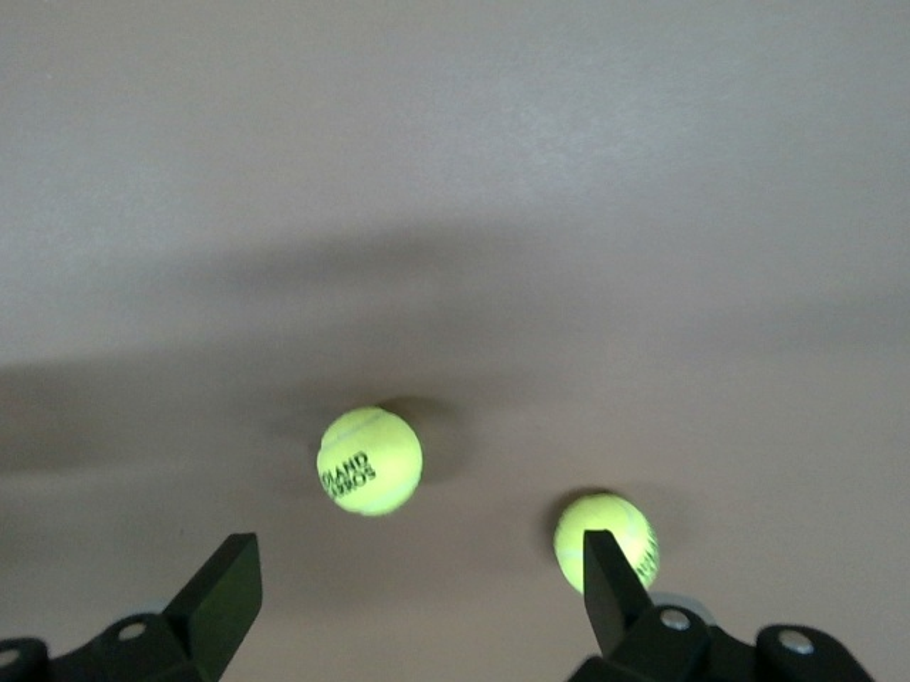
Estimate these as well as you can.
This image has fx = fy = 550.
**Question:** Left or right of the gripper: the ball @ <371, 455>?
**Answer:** Left

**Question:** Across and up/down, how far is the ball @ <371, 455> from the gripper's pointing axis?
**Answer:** 42 mm to the left, then 33 mm down

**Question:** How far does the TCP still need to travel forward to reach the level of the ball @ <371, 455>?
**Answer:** 183 mm

